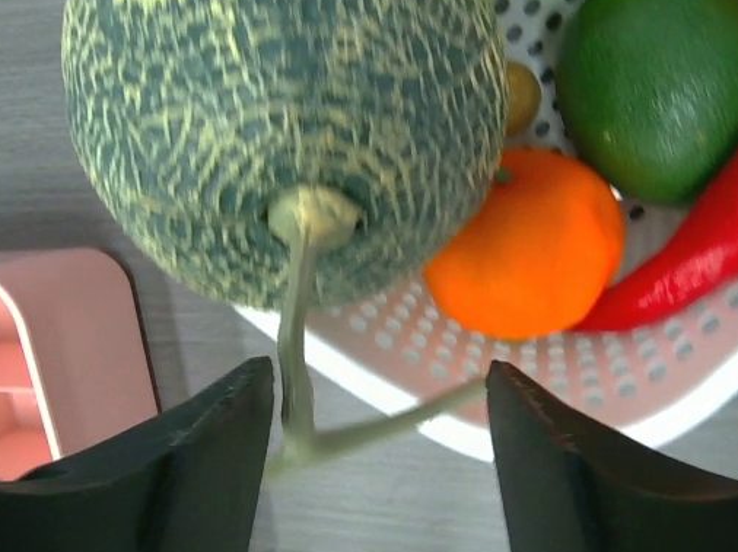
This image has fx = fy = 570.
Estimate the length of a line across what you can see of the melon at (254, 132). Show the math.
Physical size ≈ 10.4 cm
Opposite edges: (70, 132), (503, 132)
Apparent size = 503 − 70 = 433 px
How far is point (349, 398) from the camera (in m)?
0.303
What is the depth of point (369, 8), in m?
0.111
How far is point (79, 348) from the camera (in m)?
0.264
